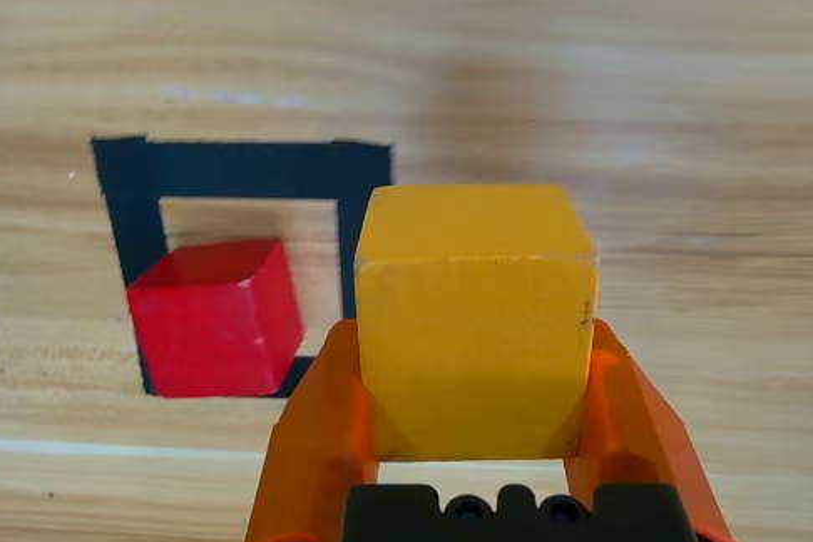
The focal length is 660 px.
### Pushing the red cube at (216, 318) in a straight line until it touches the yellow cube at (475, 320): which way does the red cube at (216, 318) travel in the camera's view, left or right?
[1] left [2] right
[2] right

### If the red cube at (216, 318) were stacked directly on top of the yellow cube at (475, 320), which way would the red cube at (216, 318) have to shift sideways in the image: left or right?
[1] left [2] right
[2] right

